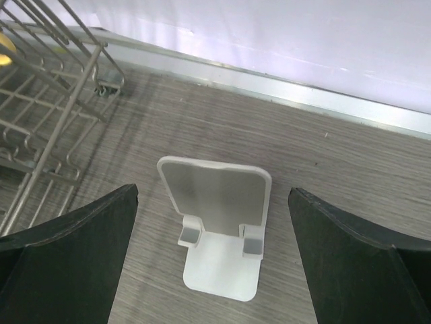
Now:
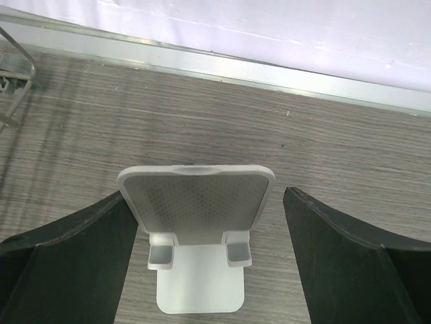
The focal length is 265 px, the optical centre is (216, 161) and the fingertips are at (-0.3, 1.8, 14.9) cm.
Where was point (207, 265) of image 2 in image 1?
[226, 253]
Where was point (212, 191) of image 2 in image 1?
[225, 183]
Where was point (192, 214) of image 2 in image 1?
[213, 204]
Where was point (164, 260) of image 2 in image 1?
[191, 240]
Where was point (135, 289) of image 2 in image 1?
[168, 263]
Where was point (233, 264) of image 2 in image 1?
[246, 255]
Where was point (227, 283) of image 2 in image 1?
[241, 273]
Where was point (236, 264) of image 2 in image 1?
[248, 256]
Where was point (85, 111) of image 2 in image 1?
[154, 116]
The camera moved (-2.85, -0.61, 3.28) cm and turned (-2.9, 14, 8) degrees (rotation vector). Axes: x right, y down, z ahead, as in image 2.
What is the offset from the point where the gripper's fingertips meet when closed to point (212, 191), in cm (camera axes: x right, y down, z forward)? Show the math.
Match in image 1: (225, 183)
Lens distortion: small
Without the rotation = (225, 183) rotated by (2.9, -14, -8) degrees = (162, 173)
Disparity in x = 162 - 212 = -50 px
Pixels from centre = 162 - 216 = -54 px
Depth = (focal length * move right - pixels from centre * move ahead) / disparity = (265 * (-2.85) - (-54) * 3.28) / (-50) = (-755.25 - (-177.12)) / (-50) = -578.13 / (-50) = 11.6 cm
Right of the camera = (x - centre x) * depth / focal length = (212 - 216) * 11.6 / 265 = -0.2 cm
Down from the camera = (y - centre y) * depth / focal length = (191 - 161) * 11.6 / 265 = 1.3 cm
From the fingertips = (right, down, depth) - fingertips = (-0.2, 1.3, 11.6) - (-0.3, 1.8, 14.9) = (0.1, -0.5, -3.3) cm
Would closing now pinch that exact spot? no
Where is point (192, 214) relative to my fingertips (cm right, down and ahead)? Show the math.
Match in image 1: (213, 204)
Lens distortion: small
Without the rotation = (213, 204) rotated by (2.9, -14, -8) degrees = (153, 196)
Disparity in x = 153 - 192 = -39 px
Pixels from centre = 153 - 216 = -63 px
Depth = (focal length * move right - pixels from centre * move ahead) / disparity = (265 * (-2.85) - (-63) * 3.28) / (-39) = (-755.25 - (-206.64)) / (-39) = -548.61 / (-39) = 14.1 cm
Right of the camera = (x - centre x) * depth / focal length = (192 - 216) * 14.1 / 265 = -1.3 cm
Down from the camera = (y - centre y) * depth / focal length = (214 - 161) * 14.1 / 265 = 2.8 cm
From the fingertips = (right, down, depth) - fingertips = (-1.3, 2.8, 14.1) - (-0.3, 1.8, 14.9) = (-1.0, 1.0, -0.8) cm
Would closing now pinch that exact spot? yes
